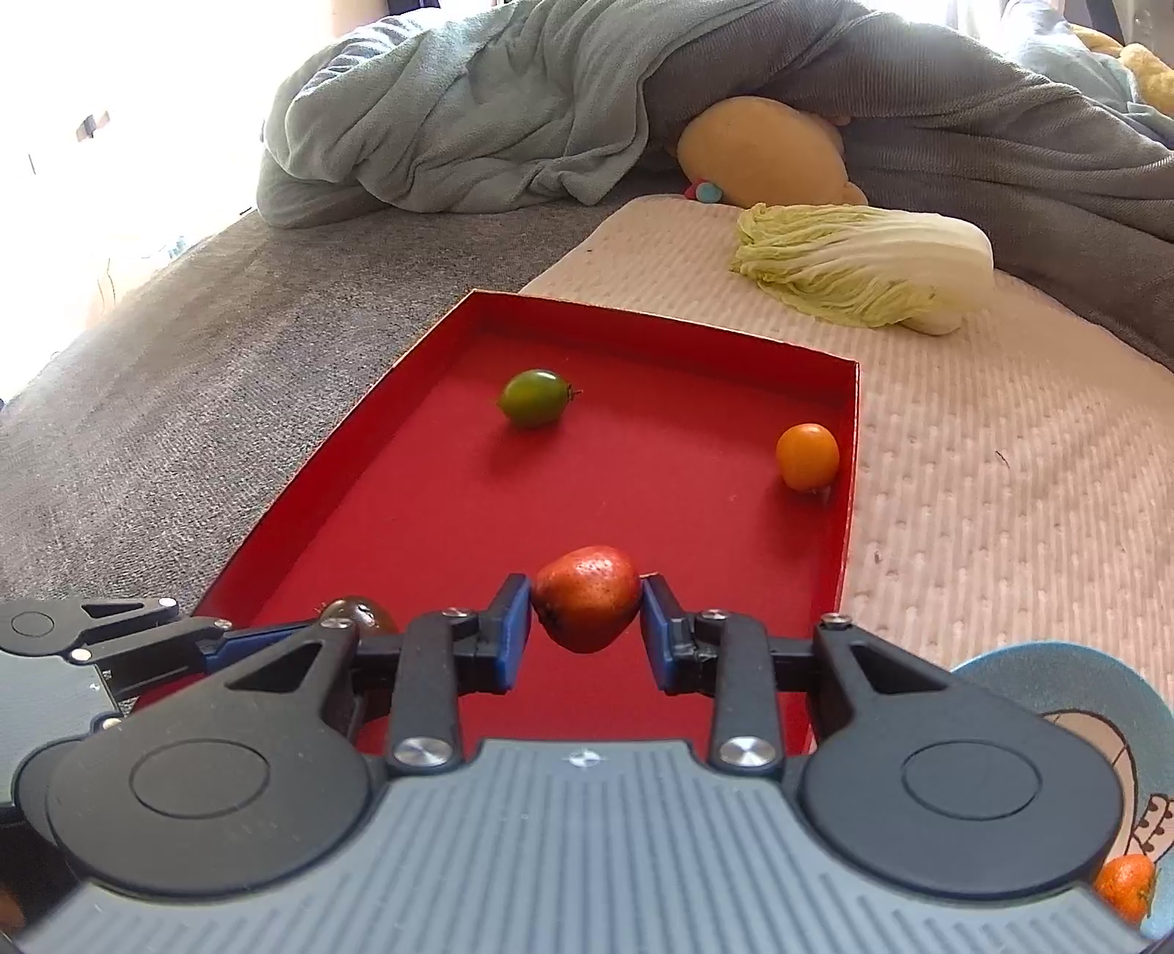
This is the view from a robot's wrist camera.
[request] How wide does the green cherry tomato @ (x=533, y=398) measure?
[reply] 1.4 in.
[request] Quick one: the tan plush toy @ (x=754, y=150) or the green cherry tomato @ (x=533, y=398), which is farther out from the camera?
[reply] The tan plush toy.
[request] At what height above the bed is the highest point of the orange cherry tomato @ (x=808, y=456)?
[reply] 1.0 in.
